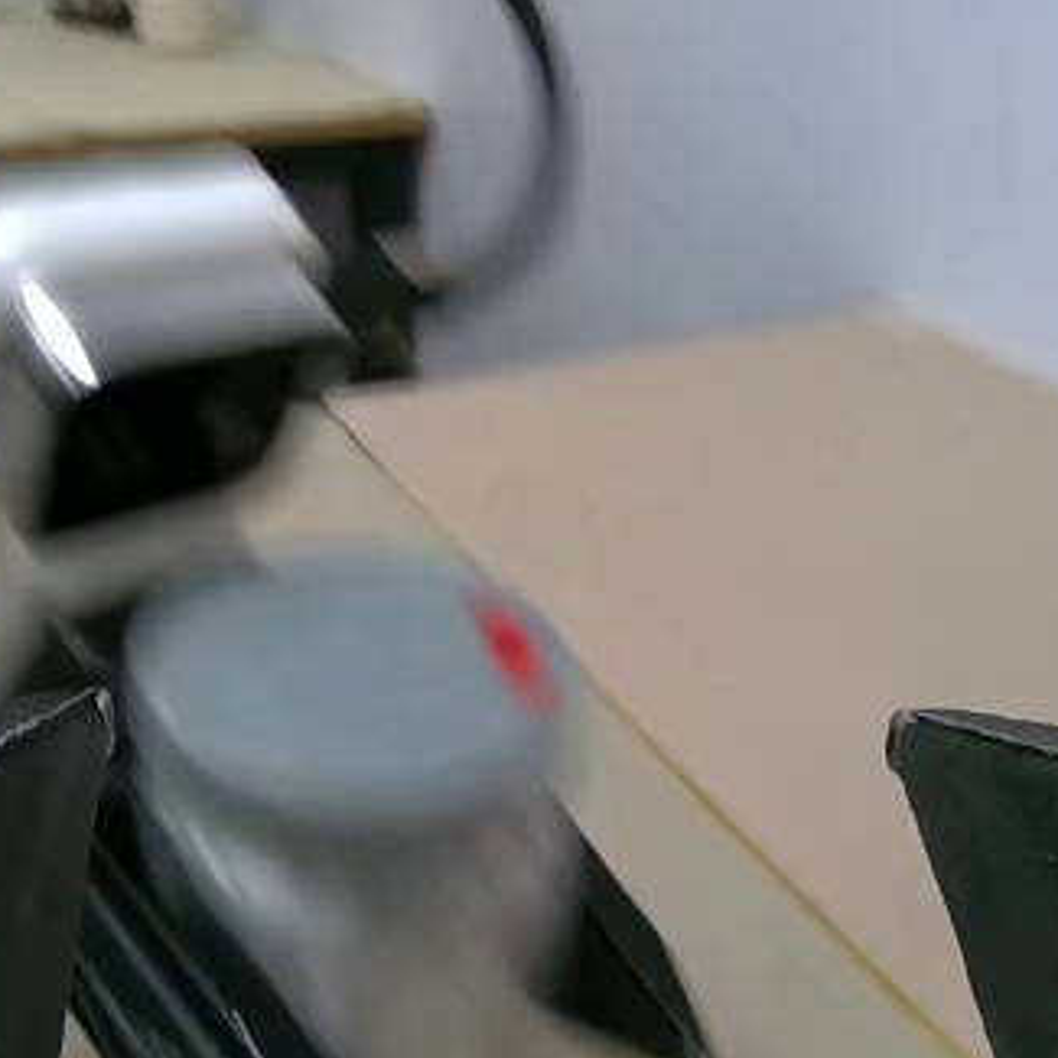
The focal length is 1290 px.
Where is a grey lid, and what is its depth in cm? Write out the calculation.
Pixel: (369, 691)
Endpoints: (128, 695), (568, 695)
Size in pixels = 568 - 128 = 440 px
Real size ≈ 5.0 cm
Depth = focal length × real size / size in pixels = 1290 × 5.0 / 440 = 14.7 cm
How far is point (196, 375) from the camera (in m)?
0.151
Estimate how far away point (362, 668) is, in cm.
14.4
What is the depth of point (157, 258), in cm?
15.0
